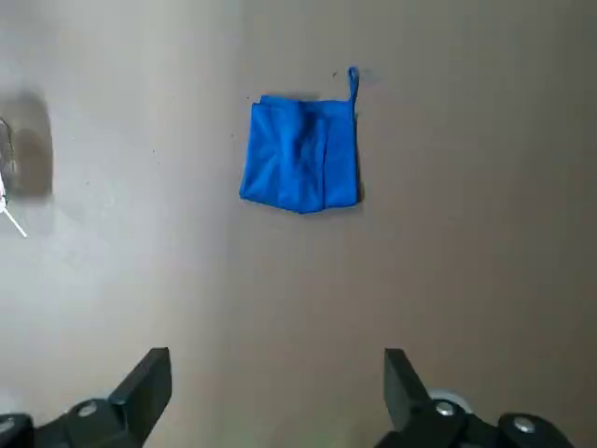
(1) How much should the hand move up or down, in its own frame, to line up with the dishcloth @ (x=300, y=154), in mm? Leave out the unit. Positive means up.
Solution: 112
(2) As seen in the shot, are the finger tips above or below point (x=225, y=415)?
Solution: above
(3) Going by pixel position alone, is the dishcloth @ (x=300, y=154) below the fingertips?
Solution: no
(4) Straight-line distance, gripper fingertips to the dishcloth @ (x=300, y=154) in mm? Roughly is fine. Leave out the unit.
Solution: 370
